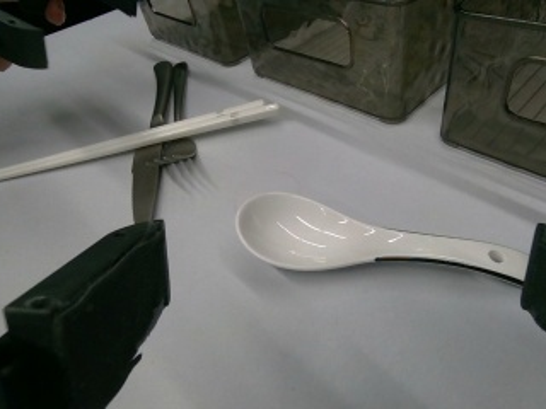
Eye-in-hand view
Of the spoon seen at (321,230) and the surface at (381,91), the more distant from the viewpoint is the surface at (381,91).
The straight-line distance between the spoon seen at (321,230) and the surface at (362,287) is 0.03 metres.
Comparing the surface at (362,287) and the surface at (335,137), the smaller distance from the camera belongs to the surface at (362,287).
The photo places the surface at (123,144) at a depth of 0.27 metres.
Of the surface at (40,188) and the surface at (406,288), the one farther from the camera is the surface at (40,188).
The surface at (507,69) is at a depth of 0.16 metres.
